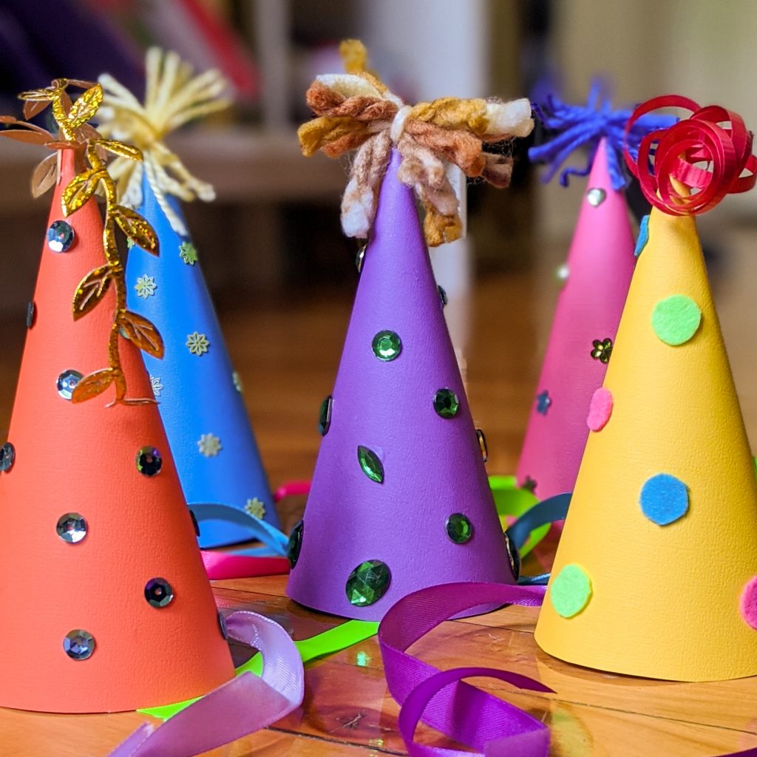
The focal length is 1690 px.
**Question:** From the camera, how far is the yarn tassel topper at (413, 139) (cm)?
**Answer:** Somewhere near 50.4 centimetres.

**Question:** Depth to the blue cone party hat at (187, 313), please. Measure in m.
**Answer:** Roughly 0.588 metres from the viewpoint.

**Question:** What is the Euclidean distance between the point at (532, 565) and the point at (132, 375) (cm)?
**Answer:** approx 17.1 centimetres

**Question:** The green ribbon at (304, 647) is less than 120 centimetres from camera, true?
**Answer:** yes

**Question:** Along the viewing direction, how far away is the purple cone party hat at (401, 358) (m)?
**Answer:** Its depth is about 0.512 metres.

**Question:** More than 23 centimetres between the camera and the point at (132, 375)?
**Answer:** yes

